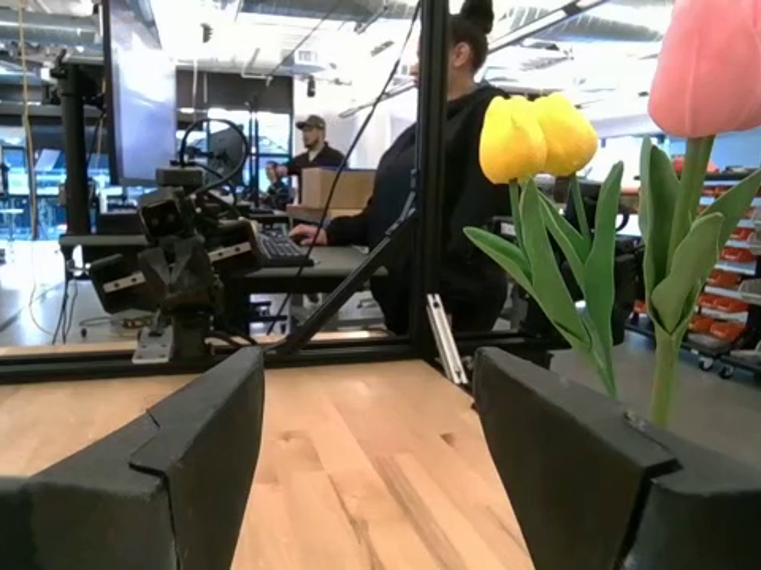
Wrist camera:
(1) Quick one: gripper-relative move to the pink tulip, all three components, in millimeters? Reply in plain English.
Solution: You'd move 115 millimetres right, 74 millimetres up and 75 millimetres forward.
